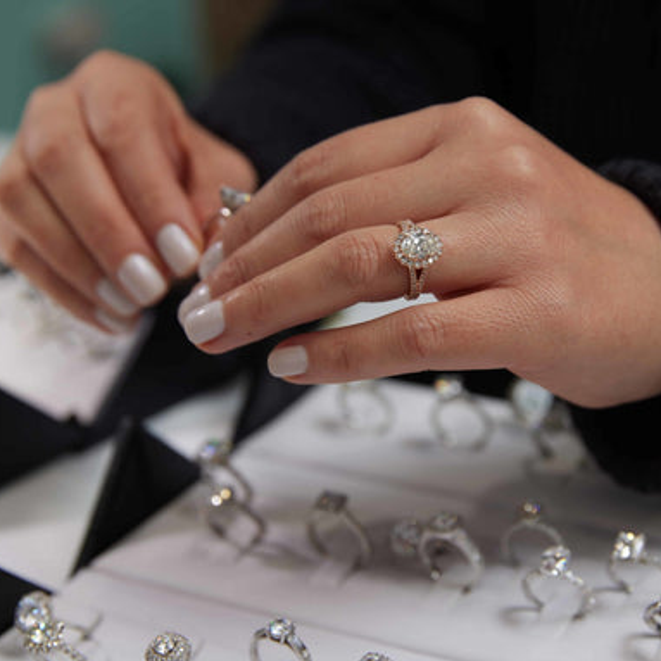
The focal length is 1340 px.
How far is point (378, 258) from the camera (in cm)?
36.9
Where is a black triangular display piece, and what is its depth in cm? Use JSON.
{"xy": [135, 487], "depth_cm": 43.7}
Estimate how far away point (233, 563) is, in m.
0.422
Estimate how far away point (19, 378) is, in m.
0.531
